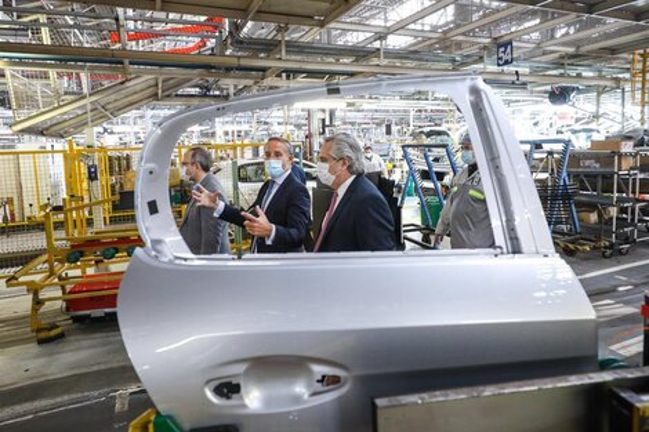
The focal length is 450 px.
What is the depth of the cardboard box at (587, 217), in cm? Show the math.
Edge pixels: (578, 216), (598, 216)
Physical size ≈ 35.4 cm
Size in the image = 598 - 578 = 20 px
Distance from the camera = focal length * physical size / size in the image = 450 * 35.4 / 20 = 796.5 cm
